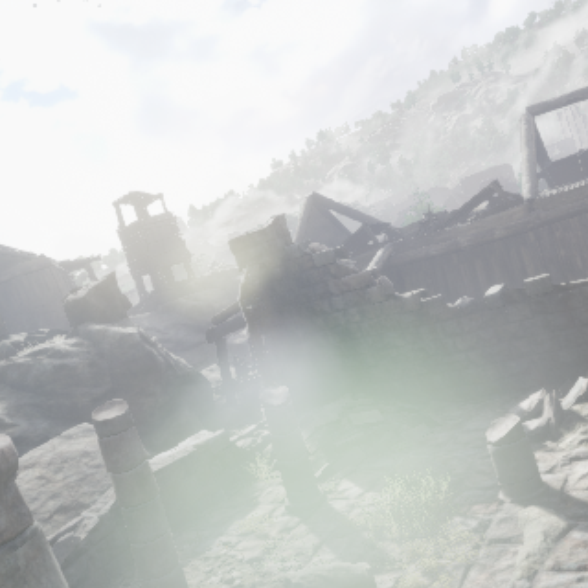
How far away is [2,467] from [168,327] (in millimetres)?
36002

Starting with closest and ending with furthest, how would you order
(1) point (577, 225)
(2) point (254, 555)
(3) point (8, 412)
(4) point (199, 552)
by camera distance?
1. (2) point (254, 555)
2. (4) point (199, 552)
3. (3) point (8, 412)
4. (1) point (577, 225)

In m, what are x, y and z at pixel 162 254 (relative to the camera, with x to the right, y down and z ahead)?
(-10.67, -3.10, 46.46)

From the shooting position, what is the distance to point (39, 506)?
11954mm

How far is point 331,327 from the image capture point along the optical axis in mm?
15796

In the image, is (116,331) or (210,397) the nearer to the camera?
(116,331)

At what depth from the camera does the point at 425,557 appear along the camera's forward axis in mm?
8062

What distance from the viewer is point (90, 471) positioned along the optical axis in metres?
13.2

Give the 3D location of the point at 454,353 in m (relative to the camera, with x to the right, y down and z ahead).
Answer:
(3.77, 1.46, 14.44)

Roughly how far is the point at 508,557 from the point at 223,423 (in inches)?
597

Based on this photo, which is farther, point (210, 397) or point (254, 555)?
point (210, 397)

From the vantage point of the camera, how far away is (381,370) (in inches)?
606

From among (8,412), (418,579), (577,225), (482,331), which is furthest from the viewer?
(577,225)

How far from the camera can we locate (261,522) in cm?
1068

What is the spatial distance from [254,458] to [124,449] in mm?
6542

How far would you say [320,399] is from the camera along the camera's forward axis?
16.0m

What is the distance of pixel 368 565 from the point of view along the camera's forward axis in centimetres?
774

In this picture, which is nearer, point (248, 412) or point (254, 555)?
point (254, 555)

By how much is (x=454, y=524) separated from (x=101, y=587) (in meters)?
5.95

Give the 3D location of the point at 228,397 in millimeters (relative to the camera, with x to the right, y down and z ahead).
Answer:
(-2636, 4109, 22783)

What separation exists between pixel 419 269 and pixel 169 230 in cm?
3073

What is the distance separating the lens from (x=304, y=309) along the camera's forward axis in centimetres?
1608

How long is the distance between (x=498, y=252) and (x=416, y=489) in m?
11.6
